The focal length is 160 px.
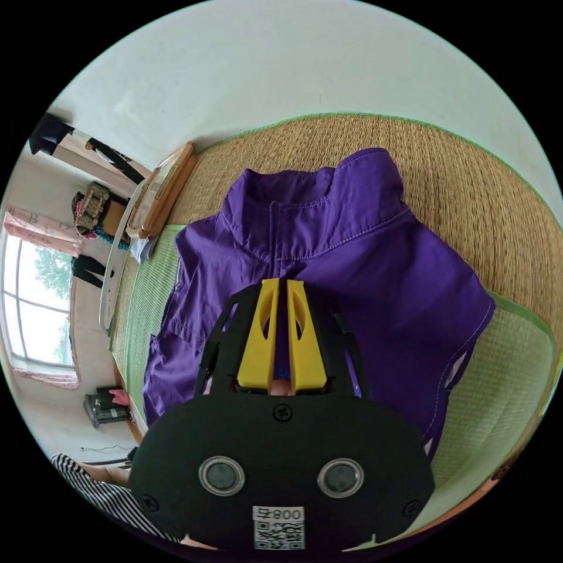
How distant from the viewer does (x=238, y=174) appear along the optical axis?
303 millimetres

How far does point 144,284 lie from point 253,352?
0.586 metres

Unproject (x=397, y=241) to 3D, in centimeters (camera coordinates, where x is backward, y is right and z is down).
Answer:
(-13.9, 11.3, -4.5)

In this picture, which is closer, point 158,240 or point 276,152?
point 276,152

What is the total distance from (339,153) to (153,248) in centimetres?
58.1

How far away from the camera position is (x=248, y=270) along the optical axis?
0.734 ft

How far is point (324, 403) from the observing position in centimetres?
4.7

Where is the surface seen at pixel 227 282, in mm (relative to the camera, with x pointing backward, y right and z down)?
(-242, -87, -4)

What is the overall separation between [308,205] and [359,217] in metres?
0.082

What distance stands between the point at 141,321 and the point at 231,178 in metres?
0.511

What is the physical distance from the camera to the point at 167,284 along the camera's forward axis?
0.354 metres

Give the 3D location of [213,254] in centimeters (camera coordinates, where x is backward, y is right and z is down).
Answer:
(-25.9, -12.0, -5.3)

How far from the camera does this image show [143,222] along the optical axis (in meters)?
0.362

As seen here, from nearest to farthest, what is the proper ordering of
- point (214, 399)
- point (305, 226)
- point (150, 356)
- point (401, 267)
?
point (214, 399) → point (401, 267) → point (305, 226) → point (150, 356)

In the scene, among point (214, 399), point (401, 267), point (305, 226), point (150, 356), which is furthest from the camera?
point (150, 356)

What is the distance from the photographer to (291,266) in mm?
196

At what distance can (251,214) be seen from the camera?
0.234m

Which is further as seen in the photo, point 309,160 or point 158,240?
point 158,240

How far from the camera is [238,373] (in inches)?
2.41

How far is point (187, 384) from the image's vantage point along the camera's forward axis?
0.808ft

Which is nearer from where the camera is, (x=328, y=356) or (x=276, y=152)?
(x=328, y=356)

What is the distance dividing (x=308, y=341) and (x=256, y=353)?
0.025 meters

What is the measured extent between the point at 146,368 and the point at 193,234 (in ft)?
1.309
